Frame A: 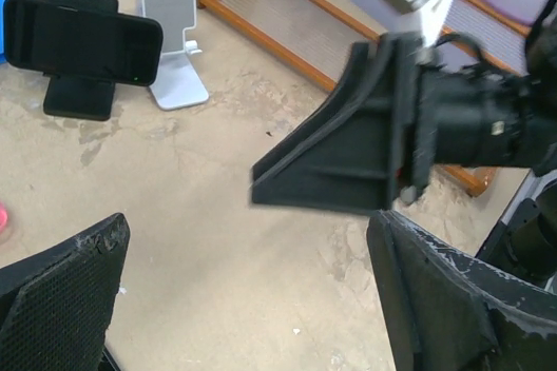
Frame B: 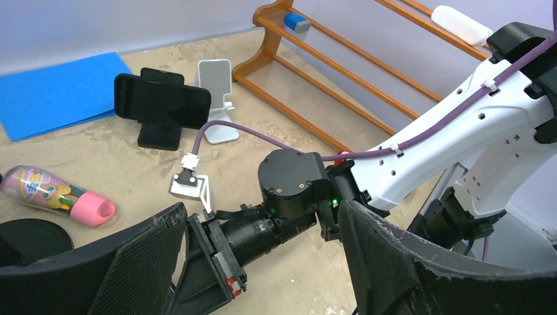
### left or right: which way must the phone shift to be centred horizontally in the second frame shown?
right

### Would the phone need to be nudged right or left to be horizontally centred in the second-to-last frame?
right

